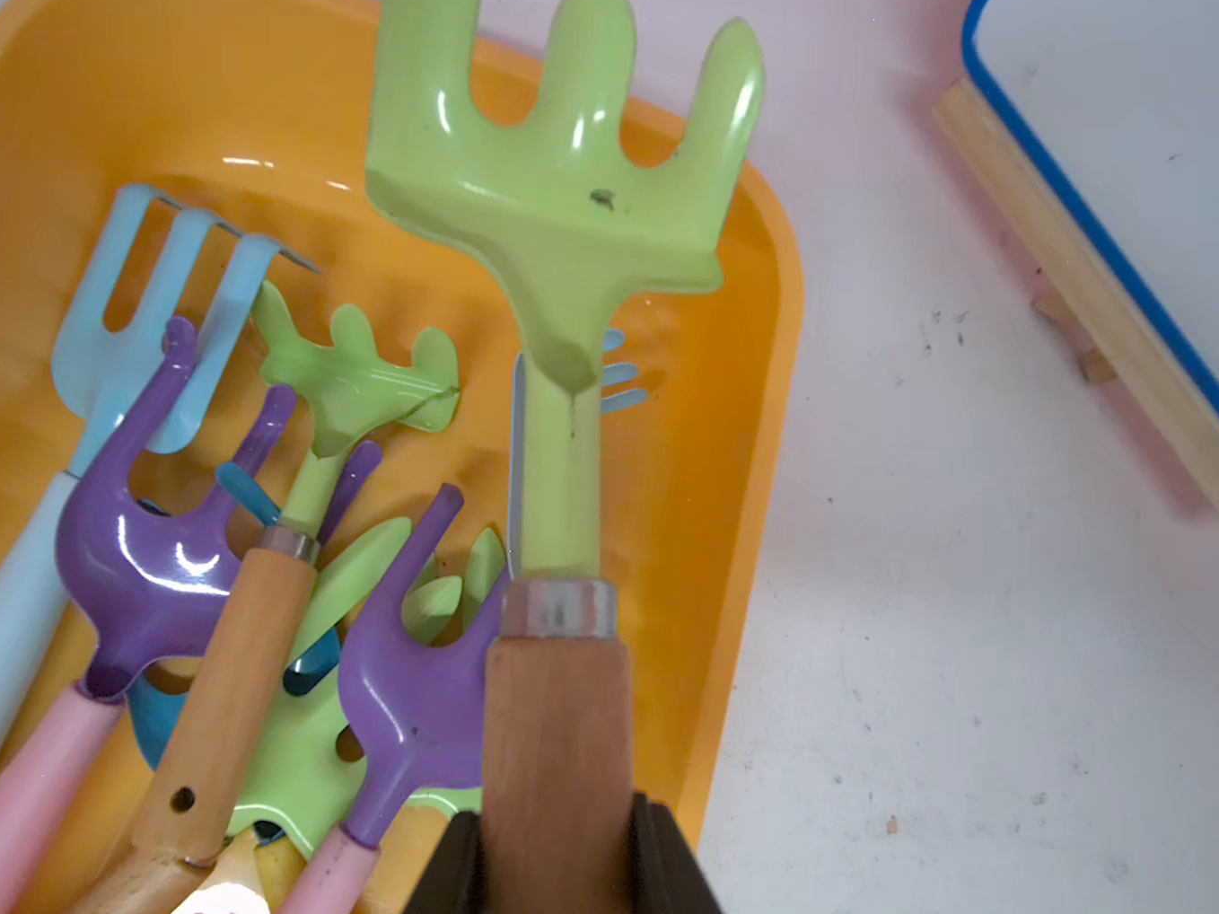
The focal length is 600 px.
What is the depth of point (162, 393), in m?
0.191
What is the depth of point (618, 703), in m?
0.090
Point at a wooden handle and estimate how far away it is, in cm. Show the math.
Position in the image: (555, 757)
Endpoints: (482, 836), (629, 838)
Size in the image = √((629 − 482)² + (838 − 836)²) = 147 px
True size ≈ 2.1 cm
Distance from the camera = focal length × true size / size in the image = 600 × 2.1 / 147 = 8.6 cm
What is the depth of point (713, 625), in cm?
17.0
